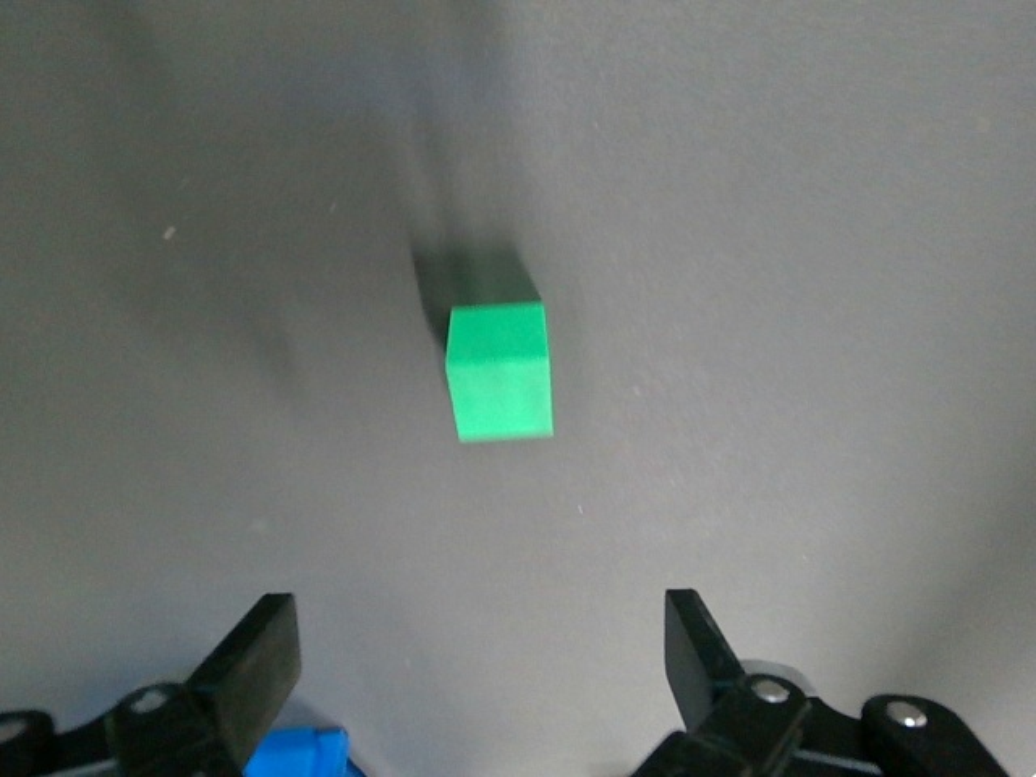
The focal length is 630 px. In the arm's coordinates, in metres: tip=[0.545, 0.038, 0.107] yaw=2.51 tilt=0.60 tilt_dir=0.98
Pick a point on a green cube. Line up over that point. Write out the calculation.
Green cube: at (499, 373)
Going straight down, the gripper lands at: (485, 421)
Gap right in the image ≈ 0.006 m
Gap up in the image ≈ 0.022 m
Image right, in the arm's axes = (cos(yaw), sin(yaw)) = (cos(2.51), sin(2.51)) = (-0.807, 0.590)
Image up, in the arm's axes = (-sin(yaw), cos(yaw)) = (-0.590, -0.807)
Move = gap right * image right + gap up * image up = 0.006 * (-0.807, 0.590) + 0.022 * (-0.590, -0.807) = (-0.018, -0.014) m
Goal = tip + move = (0.545, 0.038) + (-0.018, -0.014) = (0.527, 0.024) m
Length of the move = sqrt((-0.018)^2 + (-0.014)^2) = 0.023 m
Already lined up (within 0.02 m)? 0.023 >= 0.02, so no
